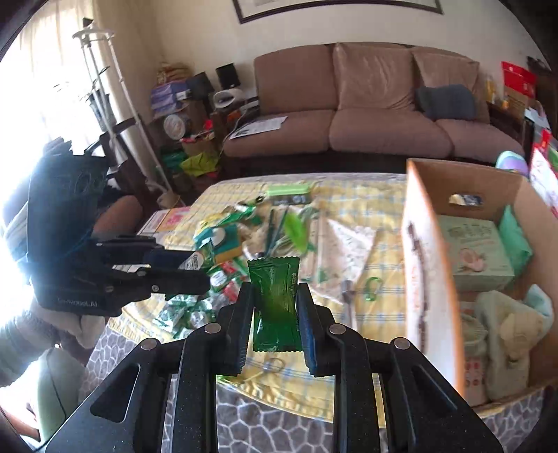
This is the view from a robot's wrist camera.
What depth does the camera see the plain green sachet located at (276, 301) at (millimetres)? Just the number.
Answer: 115
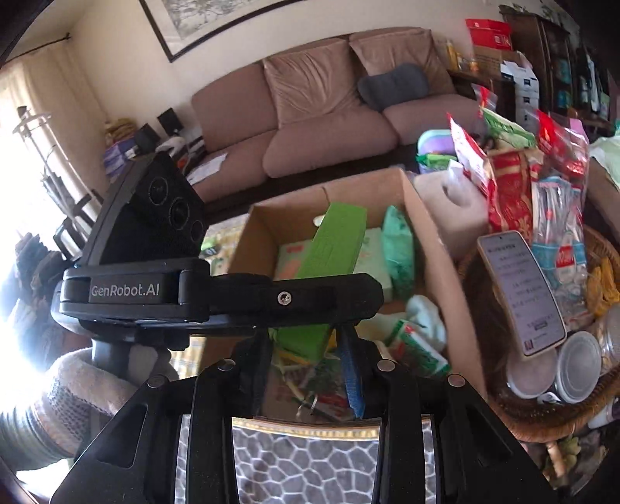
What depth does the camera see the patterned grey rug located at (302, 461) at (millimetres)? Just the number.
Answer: 239
